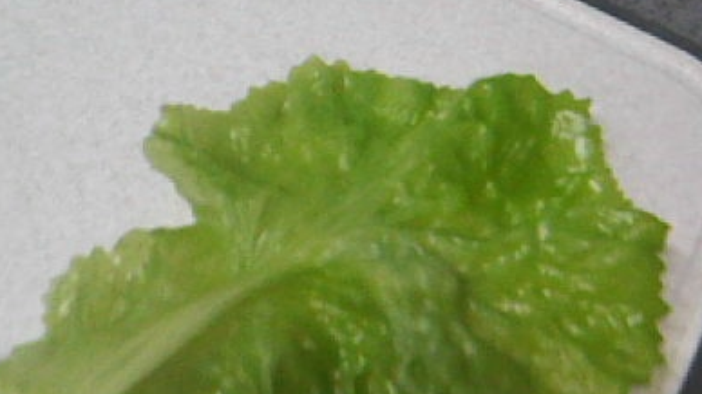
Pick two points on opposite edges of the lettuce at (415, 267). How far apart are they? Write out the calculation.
Physical size ≈ 14.1 cm
Endpoints: (46, 321), (665, 232)
Size in the image = √((665 - 46)² + (321 - 232)²) = 625 px
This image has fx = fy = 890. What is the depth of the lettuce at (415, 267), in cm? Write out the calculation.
Depth = focal length × physical size / size in the image = 890 × 14.1 / 625 = 20.1 cm
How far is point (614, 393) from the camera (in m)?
0.193
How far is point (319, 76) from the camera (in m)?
0.238
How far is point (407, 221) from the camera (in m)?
0.209
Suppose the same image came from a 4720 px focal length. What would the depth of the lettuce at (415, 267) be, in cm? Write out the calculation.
Depth = focal length × physical size / size in the image = 4720 × 14.1 / 625 = 106.5 cm
